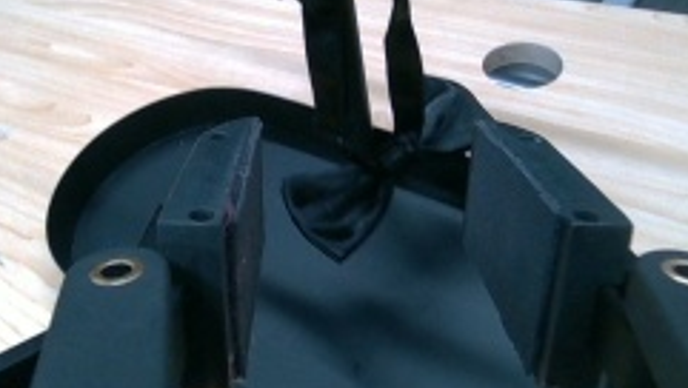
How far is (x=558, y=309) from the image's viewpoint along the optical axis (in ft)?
0.260

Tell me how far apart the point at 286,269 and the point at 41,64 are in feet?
1.029

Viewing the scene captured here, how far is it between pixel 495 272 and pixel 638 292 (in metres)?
0.027

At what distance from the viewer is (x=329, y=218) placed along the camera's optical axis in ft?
0.845

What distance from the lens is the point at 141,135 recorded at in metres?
0.385

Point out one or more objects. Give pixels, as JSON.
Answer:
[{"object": "black bow tie", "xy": [349, 198]}]

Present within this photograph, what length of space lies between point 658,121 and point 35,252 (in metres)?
0.360

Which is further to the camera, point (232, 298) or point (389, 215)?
point (389, 215)

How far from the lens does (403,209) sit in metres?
0.330

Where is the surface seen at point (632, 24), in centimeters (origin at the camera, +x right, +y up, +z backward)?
(19.2, 11.4, -41.5)

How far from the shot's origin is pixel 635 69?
38.4 cm

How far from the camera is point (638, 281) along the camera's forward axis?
0.234 ft

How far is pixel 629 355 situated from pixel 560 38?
381 millimetres

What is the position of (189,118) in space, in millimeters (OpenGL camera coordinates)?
(-100, 49, -394)

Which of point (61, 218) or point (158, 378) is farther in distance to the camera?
point (61, 218)

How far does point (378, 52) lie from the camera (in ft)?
1.423

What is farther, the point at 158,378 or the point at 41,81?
the point at 41,81

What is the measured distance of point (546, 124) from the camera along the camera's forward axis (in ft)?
1.194
